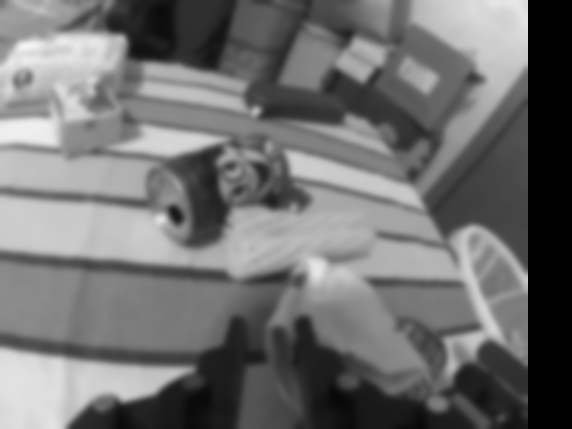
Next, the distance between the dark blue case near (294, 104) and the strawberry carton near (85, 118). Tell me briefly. About 236 mm apart.
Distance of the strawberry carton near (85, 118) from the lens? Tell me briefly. Somewhere near 179 mm.
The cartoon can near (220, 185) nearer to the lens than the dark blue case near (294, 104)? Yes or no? Yes.
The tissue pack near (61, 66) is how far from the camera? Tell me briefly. Maybe 205 mm.
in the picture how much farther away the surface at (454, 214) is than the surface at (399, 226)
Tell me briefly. 654 mm more distance.
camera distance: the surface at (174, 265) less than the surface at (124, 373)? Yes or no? No.
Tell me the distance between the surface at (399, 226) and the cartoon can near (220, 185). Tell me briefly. I'd say 202 mm.
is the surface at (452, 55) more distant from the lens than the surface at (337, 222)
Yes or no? Yes.
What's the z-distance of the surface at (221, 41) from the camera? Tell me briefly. I'd say 940 mm.
